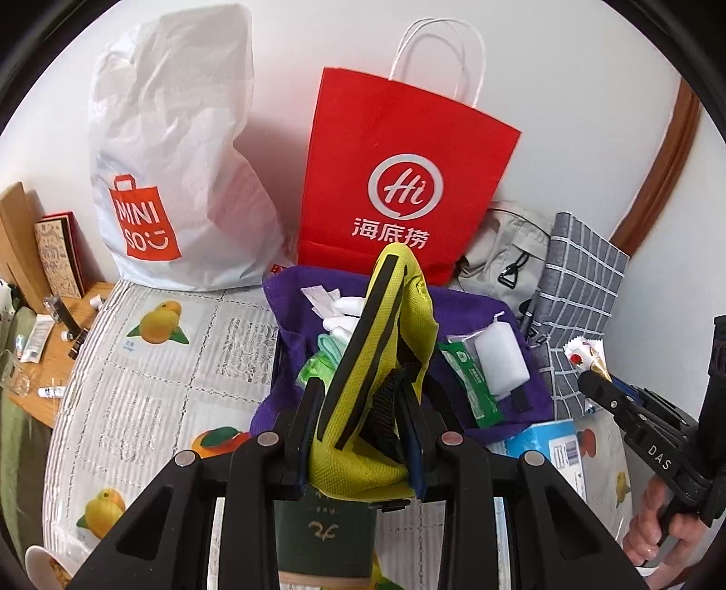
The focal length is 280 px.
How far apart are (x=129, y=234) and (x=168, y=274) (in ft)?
0.233

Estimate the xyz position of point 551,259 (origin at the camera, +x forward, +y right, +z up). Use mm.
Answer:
(327, 278, 81)

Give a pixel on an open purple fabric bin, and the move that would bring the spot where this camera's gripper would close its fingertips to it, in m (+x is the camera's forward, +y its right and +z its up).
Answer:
[480, 312], offset (0.262, 0.184, 0.038)

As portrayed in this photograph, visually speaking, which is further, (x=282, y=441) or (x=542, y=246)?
(x=542, y=246)

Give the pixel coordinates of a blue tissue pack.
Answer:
(550,440)

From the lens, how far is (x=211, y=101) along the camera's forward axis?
0.490 ft

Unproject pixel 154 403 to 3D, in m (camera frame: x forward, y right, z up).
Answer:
(0.224, -0.212, -0.092)

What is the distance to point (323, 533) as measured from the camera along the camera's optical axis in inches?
5.91

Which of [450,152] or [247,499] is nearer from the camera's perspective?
[247,499]

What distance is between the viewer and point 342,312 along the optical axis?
1.063ft

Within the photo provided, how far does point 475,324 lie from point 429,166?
9.14 inches

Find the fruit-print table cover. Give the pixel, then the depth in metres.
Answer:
[159,385], 0.237 metres

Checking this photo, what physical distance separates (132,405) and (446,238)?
0.427m

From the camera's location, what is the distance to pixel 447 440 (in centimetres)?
7.4

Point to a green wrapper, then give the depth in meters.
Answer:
[473,385], 0.310 meters

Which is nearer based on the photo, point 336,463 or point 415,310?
point 336,463

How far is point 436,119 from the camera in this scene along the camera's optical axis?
0.227 metres

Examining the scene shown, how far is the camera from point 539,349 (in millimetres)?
350

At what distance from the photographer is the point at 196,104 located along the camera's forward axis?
0.144 m

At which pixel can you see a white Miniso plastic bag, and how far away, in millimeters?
(173, 173), 175 millimeters

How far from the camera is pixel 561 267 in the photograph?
0.315 meters

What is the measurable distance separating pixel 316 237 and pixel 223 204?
0.144 m
